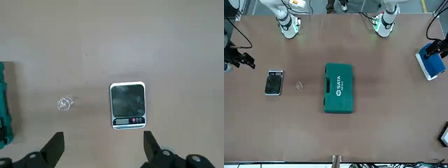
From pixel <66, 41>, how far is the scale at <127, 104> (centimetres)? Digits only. 36.4
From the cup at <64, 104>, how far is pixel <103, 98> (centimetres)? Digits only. 16.8
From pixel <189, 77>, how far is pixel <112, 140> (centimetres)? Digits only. 44.2
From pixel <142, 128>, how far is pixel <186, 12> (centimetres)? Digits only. 53.1
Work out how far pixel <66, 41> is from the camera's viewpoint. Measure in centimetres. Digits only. 55.7
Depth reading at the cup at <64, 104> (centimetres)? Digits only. 58.3
